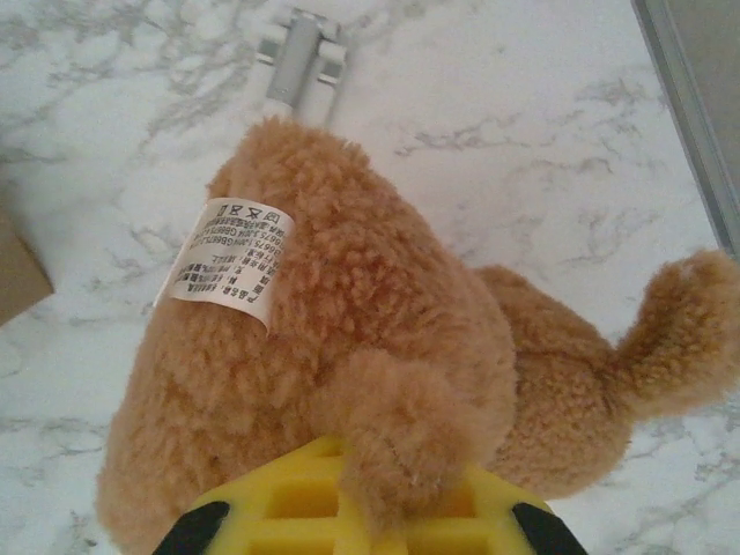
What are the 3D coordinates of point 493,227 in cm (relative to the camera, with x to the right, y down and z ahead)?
(9.1, -4.0, 33.7)

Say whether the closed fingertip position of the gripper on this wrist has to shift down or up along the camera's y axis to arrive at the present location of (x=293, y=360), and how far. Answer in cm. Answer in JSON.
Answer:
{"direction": "up", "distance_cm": 2.0}

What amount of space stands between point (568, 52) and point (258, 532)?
1.256 feet

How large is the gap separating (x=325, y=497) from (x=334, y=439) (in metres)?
0.014

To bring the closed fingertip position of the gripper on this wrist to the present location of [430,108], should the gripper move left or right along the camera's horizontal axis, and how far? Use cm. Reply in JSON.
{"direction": "right", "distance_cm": 4.5}

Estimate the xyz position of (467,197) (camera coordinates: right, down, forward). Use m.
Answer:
(0.073, -0.062, 0.338)

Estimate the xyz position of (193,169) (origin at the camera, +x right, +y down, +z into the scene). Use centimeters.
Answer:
(-13.5, -8.6, 34.7)

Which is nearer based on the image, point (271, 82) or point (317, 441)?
point (317, 441)

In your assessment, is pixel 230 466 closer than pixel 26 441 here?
Yes

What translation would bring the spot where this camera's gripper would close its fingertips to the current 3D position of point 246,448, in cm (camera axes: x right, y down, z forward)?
(-2.6, -0.1, 0.1)

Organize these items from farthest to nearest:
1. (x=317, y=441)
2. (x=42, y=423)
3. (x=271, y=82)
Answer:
1. (x=42, y=423)
2. (x=271, y=82)
3. (x=317, y=441)

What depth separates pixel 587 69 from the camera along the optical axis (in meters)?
0.337

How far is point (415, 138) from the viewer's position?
0.341m

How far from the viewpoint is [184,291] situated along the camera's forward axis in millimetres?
98

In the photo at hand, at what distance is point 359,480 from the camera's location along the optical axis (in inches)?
2.71

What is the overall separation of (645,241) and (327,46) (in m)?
0.272

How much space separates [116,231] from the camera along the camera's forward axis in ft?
1.141

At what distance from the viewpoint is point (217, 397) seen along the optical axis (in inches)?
3.70

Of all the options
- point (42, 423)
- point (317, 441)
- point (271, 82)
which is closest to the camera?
point (317, 441)

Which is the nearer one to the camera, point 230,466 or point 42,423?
point 230,466

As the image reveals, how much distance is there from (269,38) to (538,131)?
21.0 centimetres

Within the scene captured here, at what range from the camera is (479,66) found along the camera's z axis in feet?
1.116

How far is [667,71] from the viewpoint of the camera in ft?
1.135

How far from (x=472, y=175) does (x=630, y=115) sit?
0.126 meters

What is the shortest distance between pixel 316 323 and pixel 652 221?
0.327 metres

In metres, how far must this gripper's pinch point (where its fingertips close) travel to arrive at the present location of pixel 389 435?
0.030

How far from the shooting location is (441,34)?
0.342 meters
